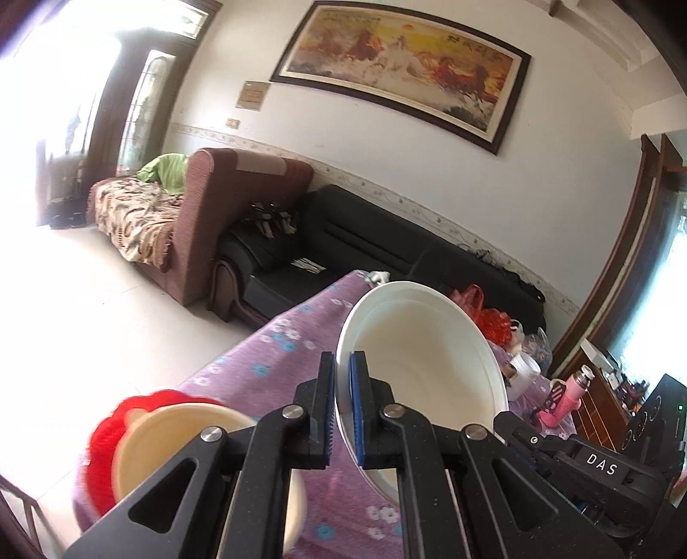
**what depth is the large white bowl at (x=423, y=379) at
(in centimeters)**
around 18.1 cm

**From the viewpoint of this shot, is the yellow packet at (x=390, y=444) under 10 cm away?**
not in frame

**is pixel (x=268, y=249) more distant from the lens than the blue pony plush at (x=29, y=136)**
not in view

